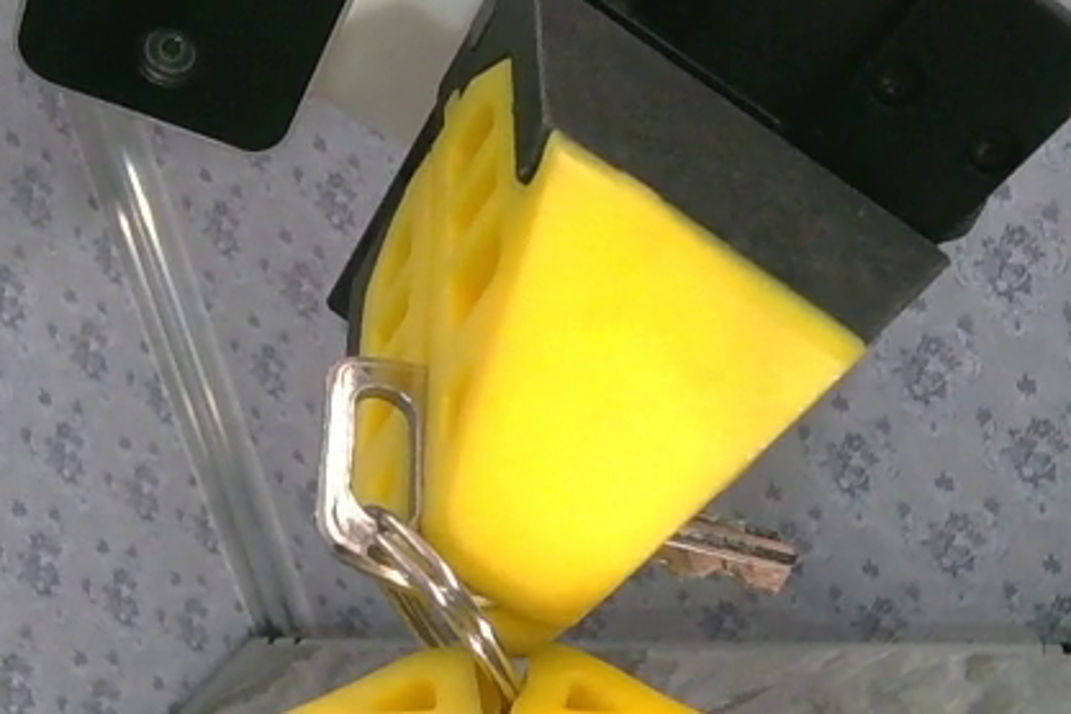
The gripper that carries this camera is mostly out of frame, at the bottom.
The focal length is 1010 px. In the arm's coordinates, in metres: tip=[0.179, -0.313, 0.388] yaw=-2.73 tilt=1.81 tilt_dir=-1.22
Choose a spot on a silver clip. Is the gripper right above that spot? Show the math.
Silver clip: pixel (340, 463)
Spot straight below the gripper: (486, 709)
Offset right in the image ≈ -0.005 m
Offset up in the image ≈ -0.002 m
Image right, in the arm's axes = (cos(yaw), sin(yaw)) = (cos(-2.73), sin(-2.73)) = (-0.916, -0.400)
Image up, in the arm's axes = (-sin(yaw), cos(yaw)) = (0.400, -0.916)
Move = offset right × image right + offset up × image up = -0.005 × (-0.916, -0.400) + (-0.002) × (0.400, -0.916) = (0.004, 0.004) m
Goal = tip + move = (0.179, -0.313) + (0.004, 0.004) = (0.183, -0.309) m
Length of the move = √(0.004² + 0.004²) = 0.006 m
Lined up (within 0.02 m)? 0.006 < 0.02, so yes
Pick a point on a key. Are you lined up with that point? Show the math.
Key: pixel (738, 550)
Spot straight below the gripper: (486, 709)
Offset right in the image ≈ 0.027 m
Offset up in the image ≈ 0.010 m
Image right, in the arm's axes = (cos(yaw), sin(yaw)) = (cos(-2.73), sin(-2.73)) = (-0.916, -0.400)
Image up, in the arm's axes = (-sin(yaw), cos(yaw)) = (0.400, -0.916)
Move = offset right × image right + offset up × image up = 0.027 × (-0.916, -0.400) + 0.010 × (0.400, -0.916) = (-0.021, -0.020) m
Goal = tip + move = (0.179, -0.313) + (-0.021, -0.020) = (0.158, -0.333) m
Length of the move = √((-0.021)² + (-0.020)²) = 0.029 m
Lined up (within 0.02 m)? 0.029 ≥ 0.02, so no
